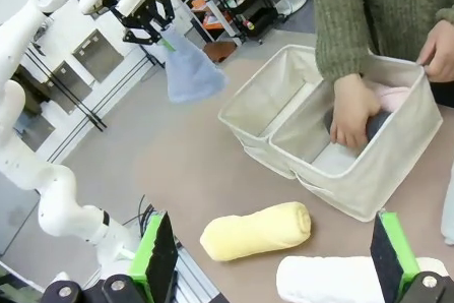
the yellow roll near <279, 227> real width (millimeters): 78
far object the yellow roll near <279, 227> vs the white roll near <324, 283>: yellow roll
